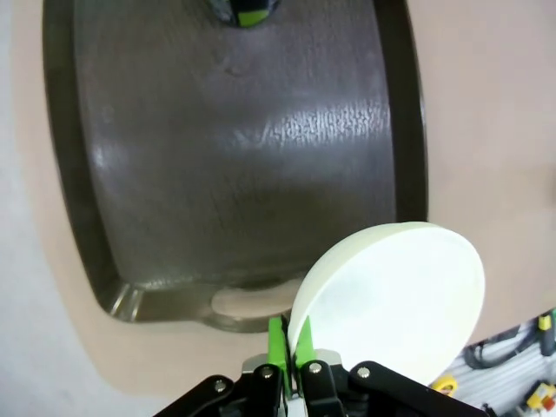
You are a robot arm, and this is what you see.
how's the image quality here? it's a bit soft and grainy, with some glare on the dark tray and a blown-out white area.
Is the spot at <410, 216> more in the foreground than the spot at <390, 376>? no
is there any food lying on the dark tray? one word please no
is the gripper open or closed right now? closed on the rim of something
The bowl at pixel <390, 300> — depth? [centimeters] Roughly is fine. 15cm
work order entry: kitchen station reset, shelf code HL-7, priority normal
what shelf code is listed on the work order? HL-7
